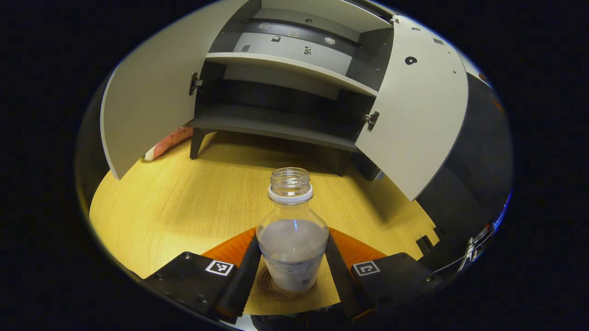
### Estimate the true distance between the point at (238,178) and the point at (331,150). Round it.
31 centimetres.

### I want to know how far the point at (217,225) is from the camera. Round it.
20 centimetres.

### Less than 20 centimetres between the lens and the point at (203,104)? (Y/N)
N.

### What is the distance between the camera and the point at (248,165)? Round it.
36 centimetres.

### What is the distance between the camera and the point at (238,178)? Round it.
31 centimetres.

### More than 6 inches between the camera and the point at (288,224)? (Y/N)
N.

